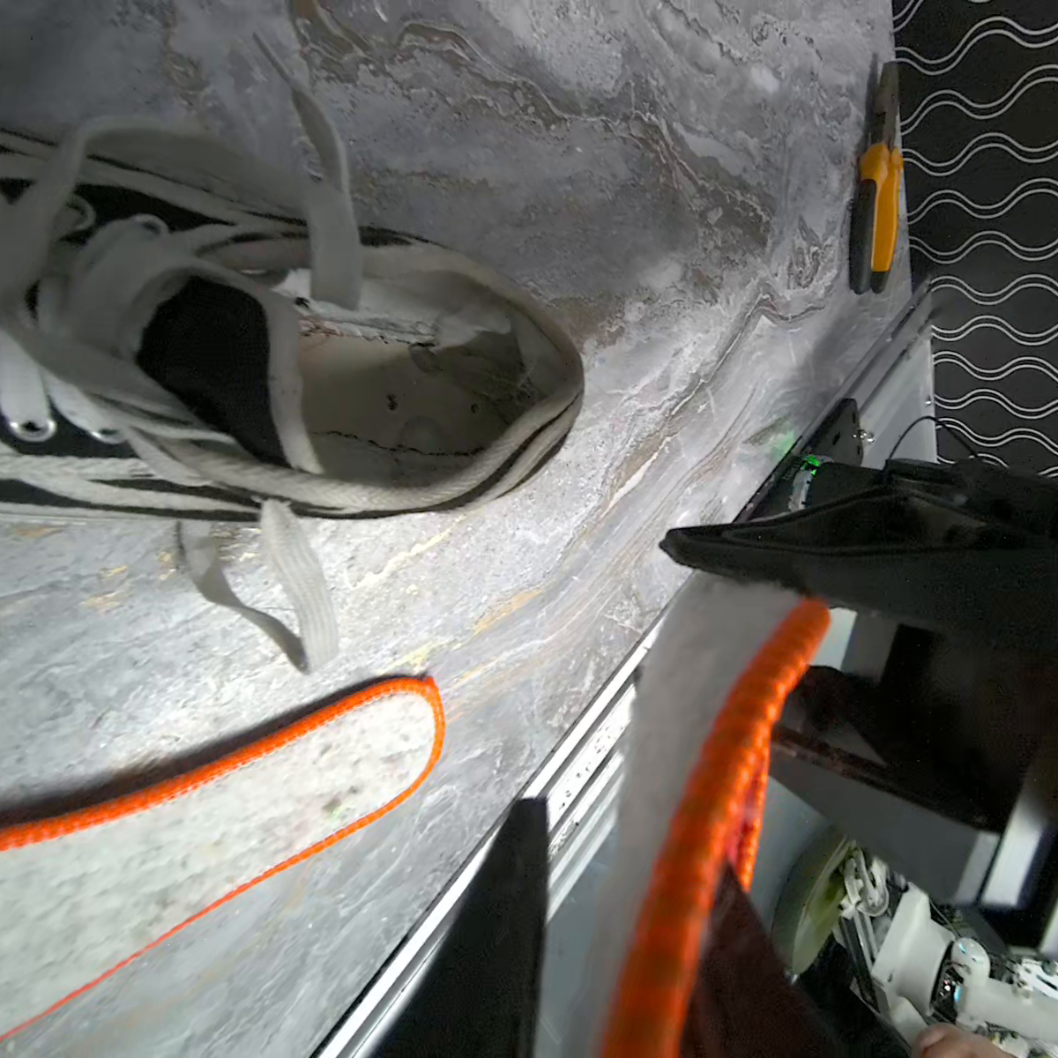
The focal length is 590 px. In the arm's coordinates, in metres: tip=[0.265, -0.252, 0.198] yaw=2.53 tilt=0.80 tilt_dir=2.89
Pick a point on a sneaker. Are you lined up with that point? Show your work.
Sneaker: pixel (114, 324)
Spot straight below the gripper: (609, 835)
Gap right in the image ≈ -0.041 m
Gap up in the image ≈ 0.078 m
Image right, in the arm's axes = (cos(yaw), sin(yaw)) = (cos(2.53), sin(2.53)) = (-0.819, 0.574)
Image up, in the arm's axes = (-sin(yaw), cos(yaw)) = (-0.574, -0.819)
Move = gap right × image right + gap up × image up = -0.041 × (-0.819, 0.574) + 0.078 × (-0.574, -0.819) = (-0.011, -0.087) m
New position = tip + move = (0.265, -0.252) + (-0.011, -0.087) = (0.254, -0.339) m
Length of the move = √((-0.011)² + (-0.087)²) = 0.088 m
Lined up (within 0.02 m)? 0.088 ≥ 0.02, so no
